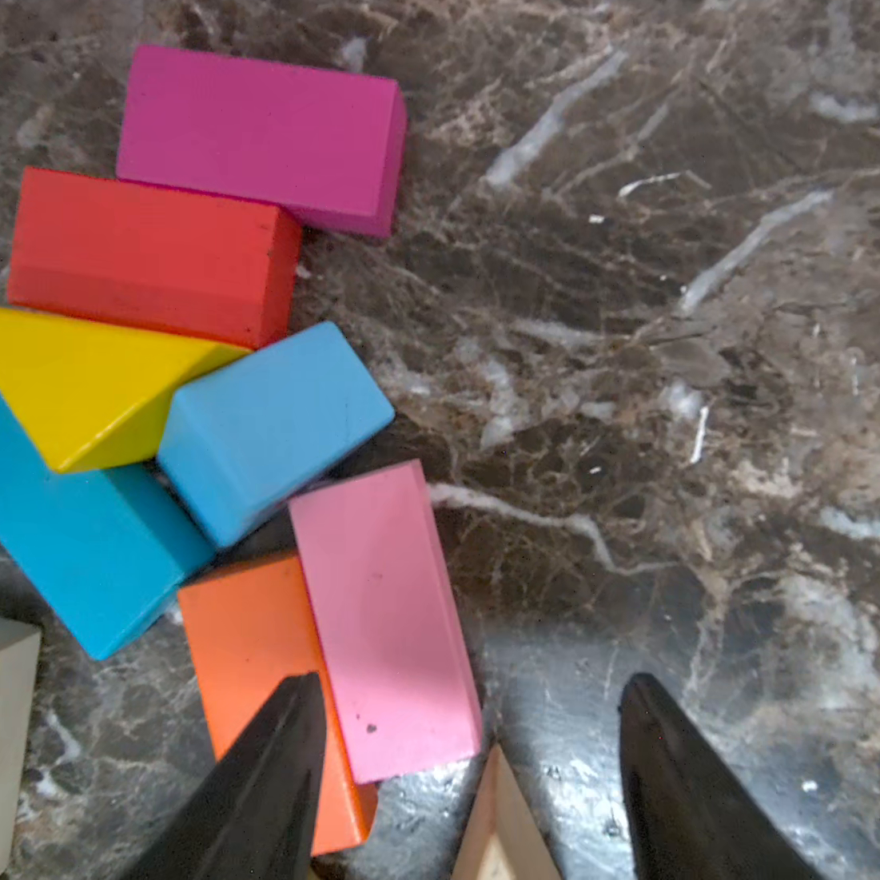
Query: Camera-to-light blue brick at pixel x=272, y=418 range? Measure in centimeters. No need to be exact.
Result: 11 cm or so.
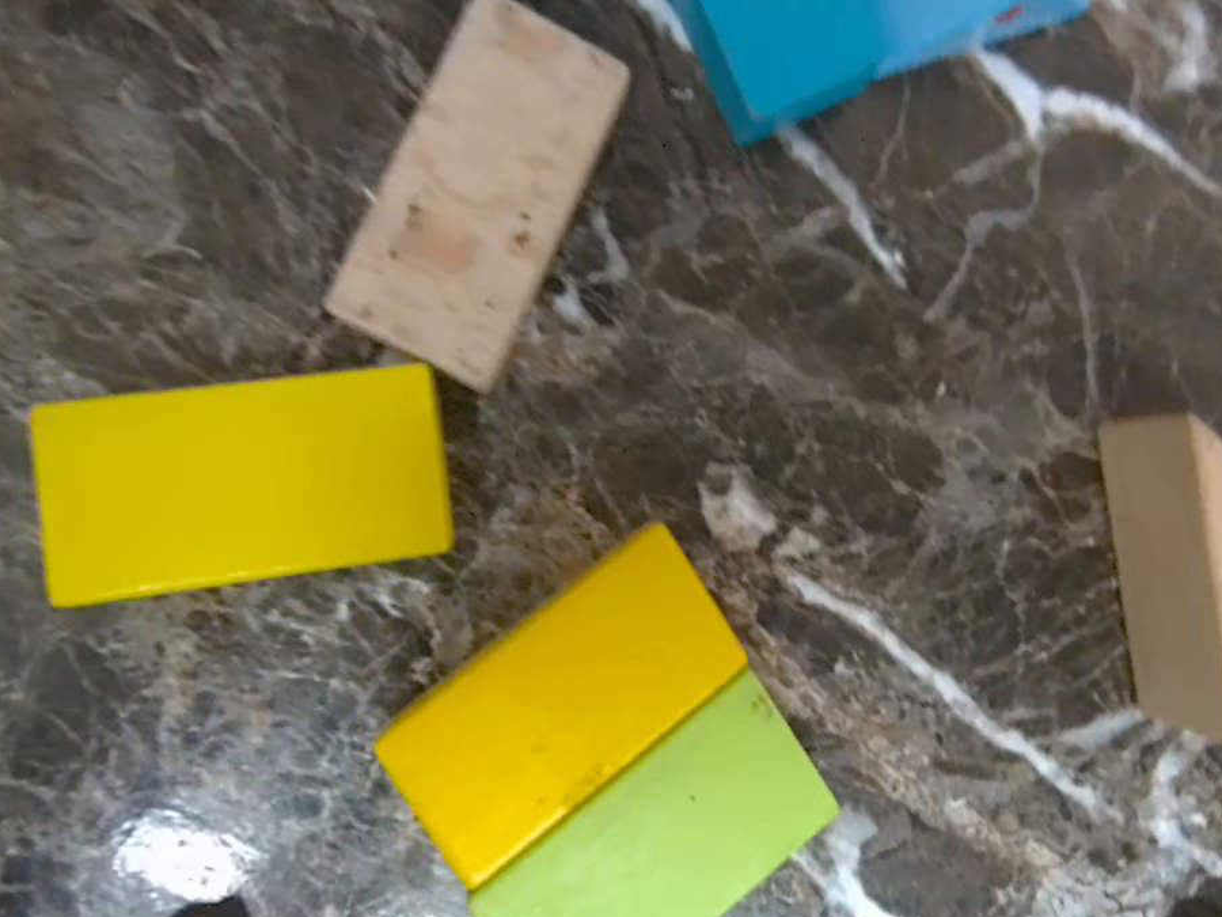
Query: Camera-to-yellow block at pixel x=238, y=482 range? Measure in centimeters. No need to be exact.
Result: 15 cm or so.
